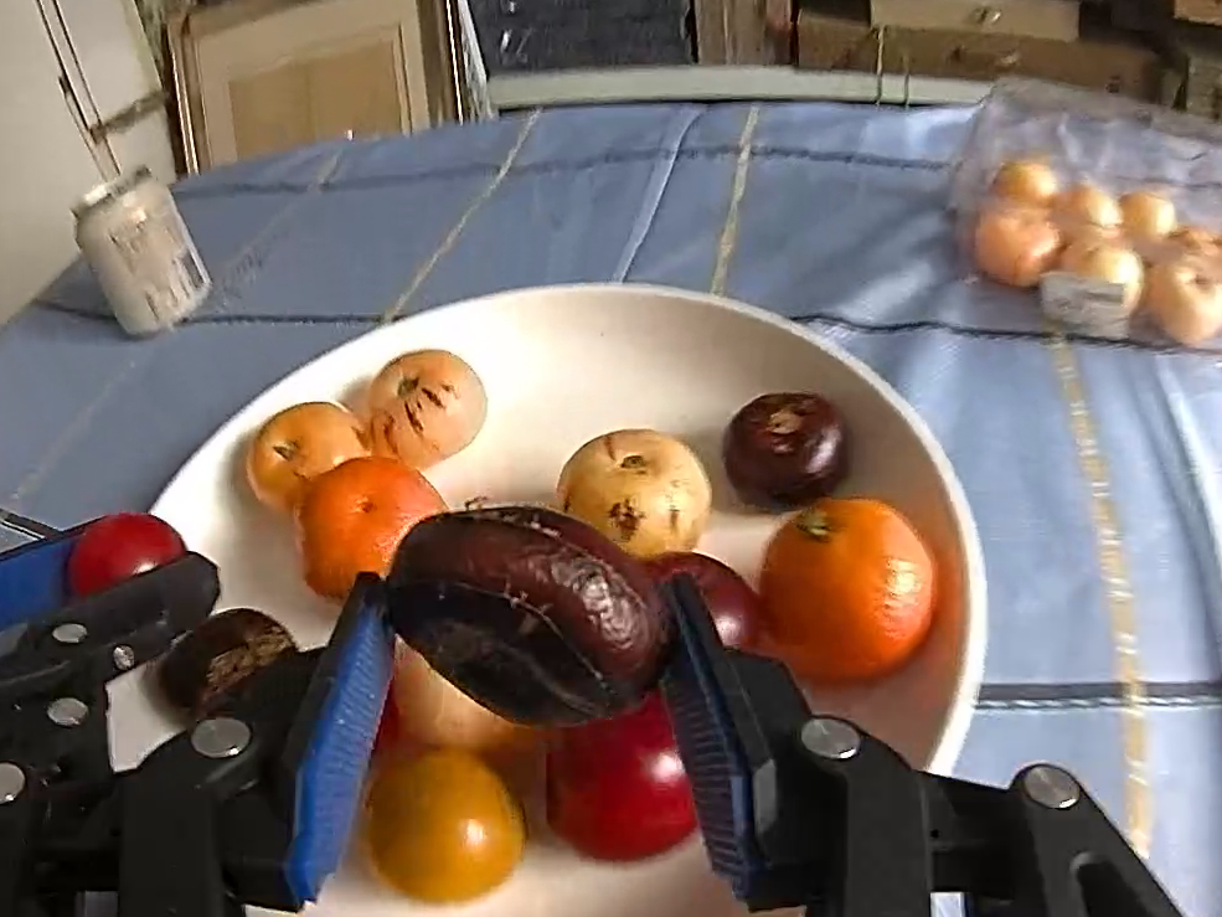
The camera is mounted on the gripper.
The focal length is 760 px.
Question: Suppose each object is pasted where the other one was. Is the dark purple fruit at column 530, row 609 now to the left or right of the dark maroon fruit at column 784, row 447?
[A] left
[B] right
Answer: [B] right

Question: If you set aside whichever of the dark purple fruit at column 530, row 609 and the dark maroon fruit at column 784, row 447 is farther from the camera, is the dark maroon fruit at column 784, row 447 what remains?
[A] yes
[B] no
Answer: [B] no

Question: Which way should I push the dark maroon fruit at column 784, row 447 to get it closer to the dark purple fruit at column 530, row 609: right or left, from the camera's view?
[A] right
[B] left
Answer: [B] left

